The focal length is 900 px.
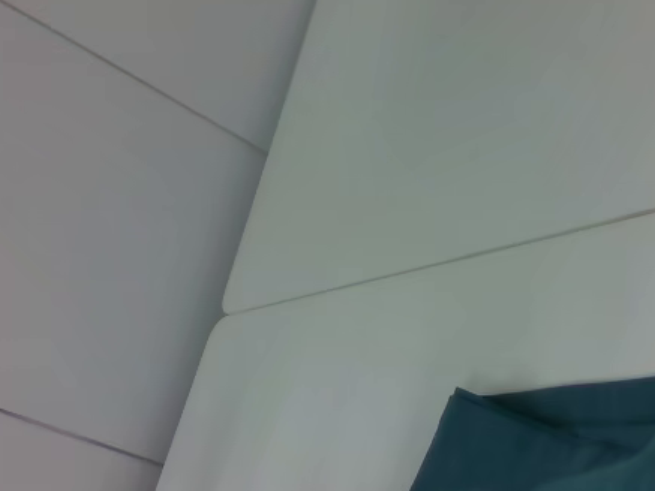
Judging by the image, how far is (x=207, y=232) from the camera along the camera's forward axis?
1.036 meters

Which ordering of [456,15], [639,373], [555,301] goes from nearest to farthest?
1. [639,373]
2. [555,301]
3. [456,15]

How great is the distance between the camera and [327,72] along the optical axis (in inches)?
40.44

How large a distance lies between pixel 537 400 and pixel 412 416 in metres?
0.118

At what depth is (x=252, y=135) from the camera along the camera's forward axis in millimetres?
1082

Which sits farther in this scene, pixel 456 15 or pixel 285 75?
pixel 285 75

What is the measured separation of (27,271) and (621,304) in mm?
621

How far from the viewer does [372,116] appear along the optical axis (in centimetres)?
88.9

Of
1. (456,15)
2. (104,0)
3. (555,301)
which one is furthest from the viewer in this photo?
(104,0)

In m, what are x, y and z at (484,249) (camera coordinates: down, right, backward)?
(0.003, 0.113, -0.647)

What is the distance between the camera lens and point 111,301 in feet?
3.176

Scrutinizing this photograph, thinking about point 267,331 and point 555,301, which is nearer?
point 555,301

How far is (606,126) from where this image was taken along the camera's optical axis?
1.963 feet

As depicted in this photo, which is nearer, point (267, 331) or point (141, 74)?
point (267, 331)

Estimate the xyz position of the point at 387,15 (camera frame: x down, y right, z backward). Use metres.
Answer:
(-0.241, 0.063, -0.960)

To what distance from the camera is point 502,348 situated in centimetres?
58.5

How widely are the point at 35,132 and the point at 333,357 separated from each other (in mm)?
413

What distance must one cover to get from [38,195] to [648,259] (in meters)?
0.639

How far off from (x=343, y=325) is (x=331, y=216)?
144 millimetres

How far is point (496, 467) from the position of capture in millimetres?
538

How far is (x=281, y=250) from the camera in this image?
3.053ft

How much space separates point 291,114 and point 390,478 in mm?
549

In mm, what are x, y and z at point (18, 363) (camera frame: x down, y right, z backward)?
(117, -306, -911)
